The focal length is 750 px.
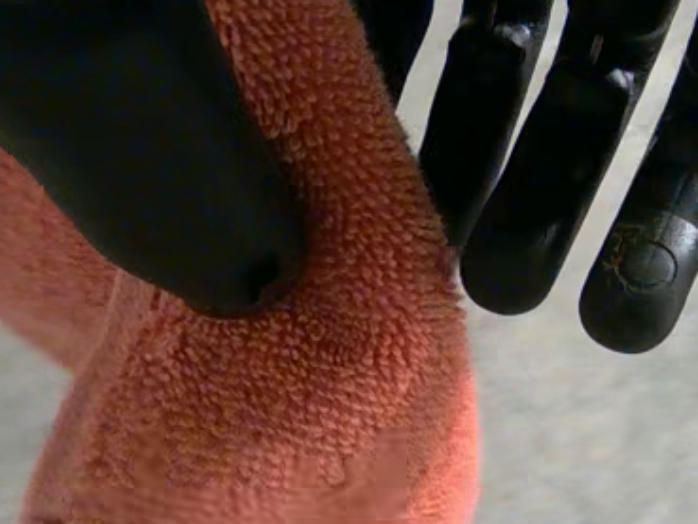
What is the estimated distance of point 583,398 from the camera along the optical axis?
57.0cm

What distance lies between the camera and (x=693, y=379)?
1.941 ft

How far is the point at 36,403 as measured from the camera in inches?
19.54

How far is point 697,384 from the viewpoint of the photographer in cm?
59.1

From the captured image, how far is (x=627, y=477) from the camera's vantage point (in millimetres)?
555

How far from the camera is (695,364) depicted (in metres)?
0.596

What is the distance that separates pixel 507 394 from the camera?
0.560 meters

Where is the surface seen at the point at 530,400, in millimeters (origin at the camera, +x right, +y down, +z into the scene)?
(140, 107, 562)

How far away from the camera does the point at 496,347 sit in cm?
57.2

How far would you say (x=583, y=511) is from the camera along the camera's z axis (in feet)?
1.771

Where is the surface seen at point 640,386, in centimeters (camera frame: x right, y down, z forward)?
(23.5, 10.1, 58.1)

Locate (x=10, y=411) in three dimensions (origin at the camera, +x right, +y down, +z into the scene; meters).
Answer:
(-0.220, 0.098, 0.492)
